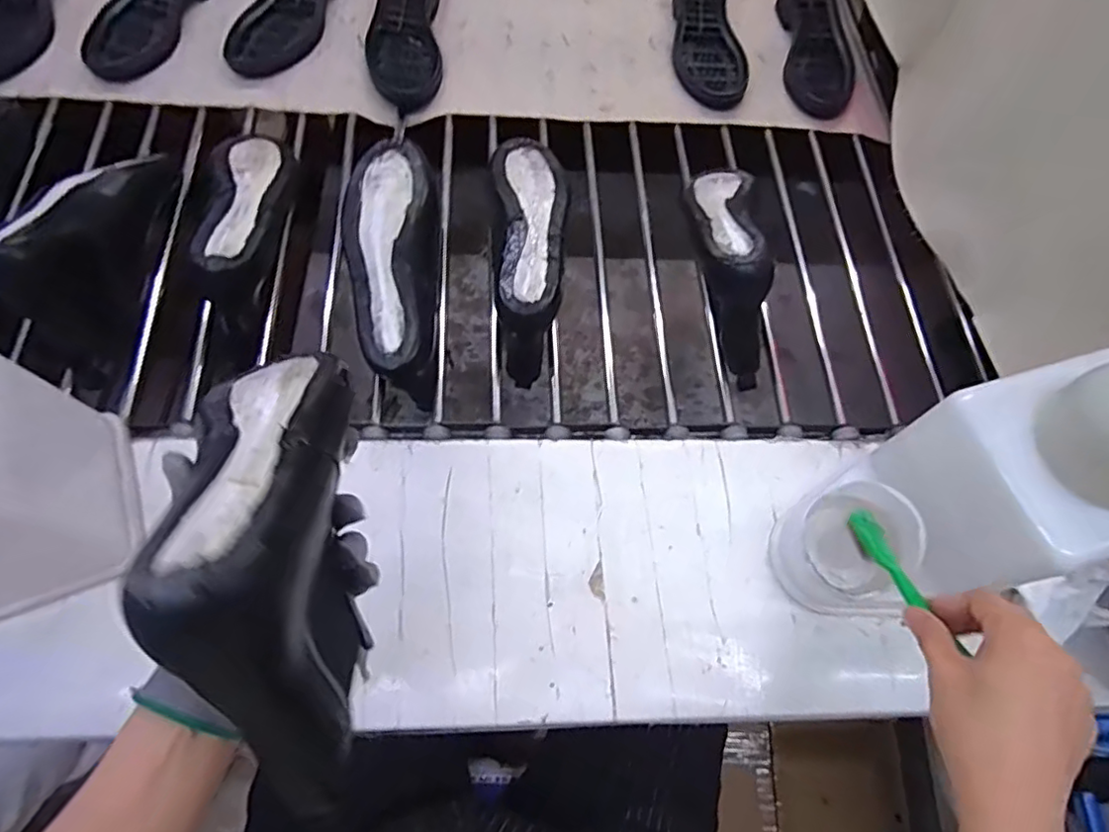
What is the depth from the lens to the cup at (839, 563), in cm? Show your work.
Opposite edges: (768, 549), (925, 549)
Actual span across the view ≈ 12.4 cm
Apparent span = 925 − 768 = 157 px
Focal length ≈ 600 px
Distance = focal length × actual span / apparent span = 600 × 12.4 / 157 = 47.4 cm
